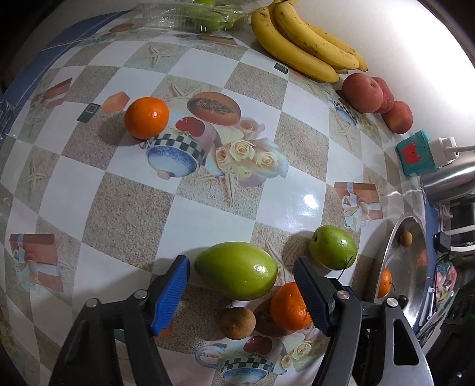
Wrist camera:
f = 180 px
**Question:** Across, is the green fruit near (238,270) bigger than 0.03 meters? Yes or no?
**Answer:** Yes.

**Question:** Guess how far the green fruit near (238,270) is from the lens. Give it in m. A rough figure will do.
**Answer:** That's 0.10 meters.

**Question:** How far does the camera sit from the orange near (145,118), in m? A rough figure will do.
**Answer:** The camera is 0.11 meters from the orange near (145,118).

